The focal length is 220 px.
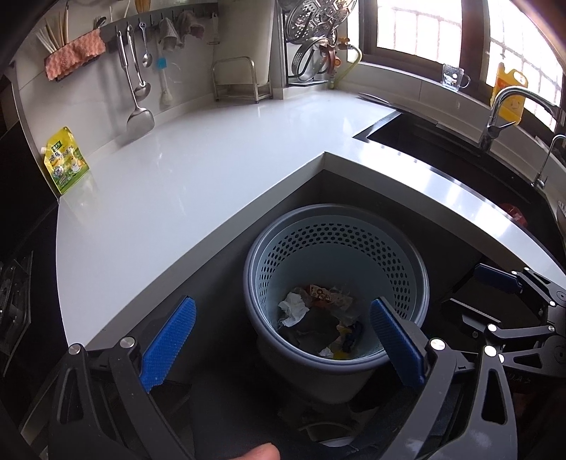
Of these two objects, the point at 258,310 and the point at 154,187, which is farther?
the point at 154,187

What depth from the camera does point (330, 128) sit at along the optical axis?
42.7cm

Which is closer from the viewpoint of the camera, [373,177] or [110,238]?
[110,238]

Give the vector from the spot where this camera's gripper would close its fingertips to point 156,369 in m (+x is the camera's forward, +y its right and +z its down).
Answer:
(-0.068, -0.050, 0.018)

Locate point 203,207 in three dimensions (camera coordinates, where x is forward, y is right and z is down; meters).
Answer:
(0.268, -0.104, -0.037)

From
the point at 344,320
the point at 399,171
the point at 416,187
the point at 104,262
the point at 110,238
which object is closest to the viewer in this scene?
the point at 104,262

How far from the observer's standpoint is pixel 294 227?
0.364 m

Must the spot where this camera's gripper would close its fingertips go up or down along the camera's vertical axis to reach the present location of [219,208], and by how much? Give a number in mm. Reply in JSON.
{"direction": "up", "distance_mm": 70}

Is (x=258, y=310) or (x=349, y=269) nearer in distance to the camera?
(x=258, y=310)

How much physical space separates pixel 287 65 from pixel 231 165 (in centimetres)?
50.6

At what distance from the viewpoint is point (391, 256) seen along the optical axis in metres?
0.344

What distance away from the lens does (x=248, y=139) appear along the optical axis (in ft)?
1.311

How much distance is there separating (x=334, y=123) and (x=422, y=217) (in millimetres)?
300

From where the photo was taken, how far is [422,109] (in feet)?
1.906

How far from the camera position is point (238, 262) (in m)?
0.318

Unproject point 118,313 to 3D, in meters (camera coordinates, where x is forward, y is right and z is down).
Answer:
(0.172, -0.176, 0.083)

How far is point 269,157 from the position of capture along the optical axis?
13.52 inches

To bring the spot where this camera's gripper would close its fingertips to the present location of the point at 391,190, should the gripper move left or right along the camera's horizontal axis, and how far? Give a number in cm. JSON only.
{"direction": "right", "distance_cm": 17.3}

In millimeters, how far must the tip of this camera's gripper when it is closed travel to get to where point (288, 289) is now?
346

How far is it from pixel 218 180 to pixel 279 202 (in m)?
0.100

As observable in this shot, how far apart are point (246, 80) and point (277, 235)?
55.5 centimetres

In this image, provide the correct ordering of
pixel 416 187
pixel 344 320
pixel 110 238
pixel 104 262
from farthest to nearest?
pixel 344 320
pixel 416 187
pixel 110 238
pixel 104 262

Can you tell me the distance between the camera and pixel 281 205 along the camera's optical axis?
13.23 inches

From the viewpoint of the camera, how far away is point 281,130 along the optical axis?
1.392 ft

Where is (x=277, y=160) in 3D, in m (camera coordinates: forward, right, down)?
(0.335, -0.010, -0.122)

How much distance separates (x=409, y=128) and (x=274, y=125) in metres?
0.477

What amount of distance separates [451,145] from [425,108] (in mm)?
193
